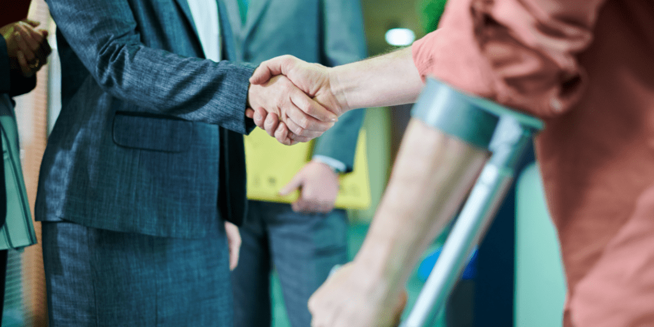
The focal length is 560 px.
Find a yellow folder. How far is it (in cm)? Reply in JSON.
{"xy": [290, 162], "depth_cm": 135.7}
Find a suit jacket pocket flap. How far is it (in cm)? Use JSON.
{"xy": [152, 132], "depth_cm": 89.1}
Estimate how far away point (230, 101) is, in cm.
85.2
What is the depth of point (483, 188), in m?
0.53
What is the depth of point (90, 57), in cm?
85.8
